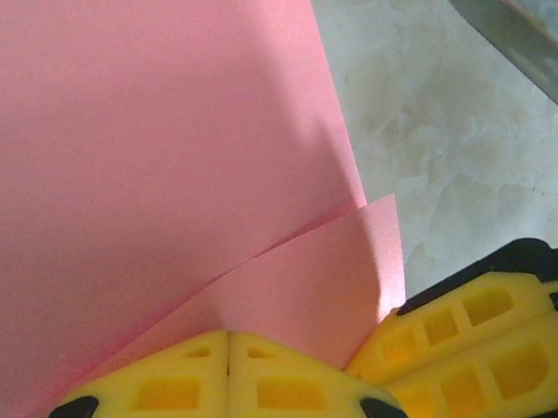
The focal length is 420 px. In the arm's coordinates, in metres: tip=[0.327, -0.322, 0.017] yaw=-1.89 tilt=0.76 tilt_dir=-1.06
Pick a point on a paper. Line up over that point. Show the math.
Paper: pixel (115, 123)
Going straight down, the gripper lands at: (220, 350)
Offset right in the picture ~ -0.027 m
Offset up in the picture ~ 0.049 m
Picture right, in the arm's axes = (cos(yaw), sin(yaw)) = (cos(-1.89), sin(-1.89)) = (-0.314, -0.949)
Picture up, in the arm's axes = (-sin(yaw), cos(yaw)) = (0.949, -0.314)
Move = offset right * picture right + offset up * picture up = -0.027 * (-0.314, -0.949) + 0.049 * (0.949, -0.314) = (0.055, 0.010) m
Target = tip + move = (0.327, -0.322) + (0.055, 0.010) = (0.382, -0.312) m
Distance to move = sqrt(0.055**2 + 0.010**2) = 0.056 m
Lined up before moving (within 0.02 m)? 0.056 >= 0.02, so no
